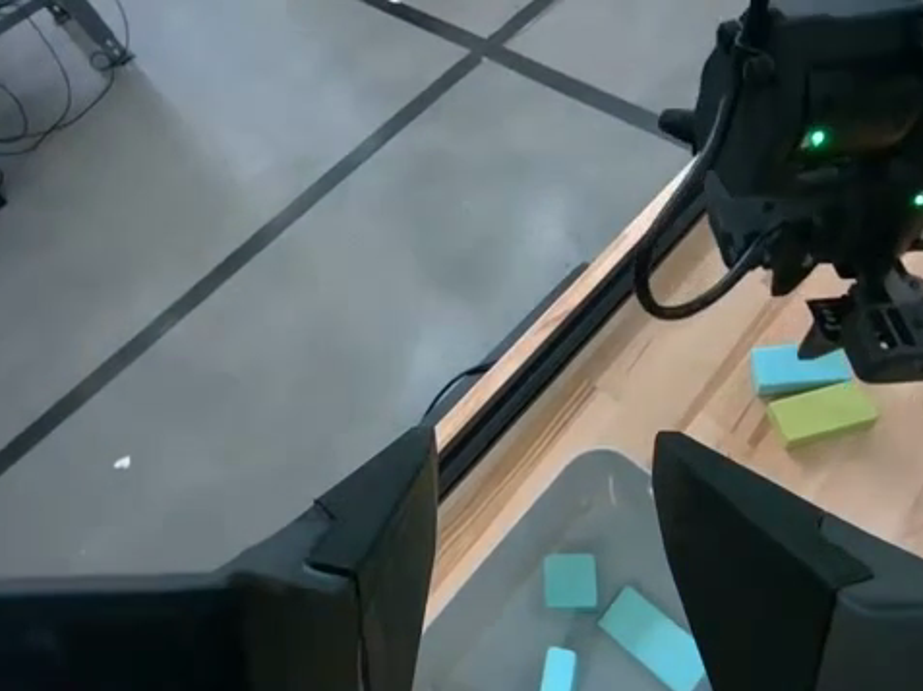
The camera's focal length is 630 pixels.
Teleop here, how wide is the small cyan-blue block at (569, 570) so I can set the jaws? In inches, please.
1.2 in
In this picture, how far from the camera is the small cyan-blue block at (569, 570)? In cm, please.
36.9 cm
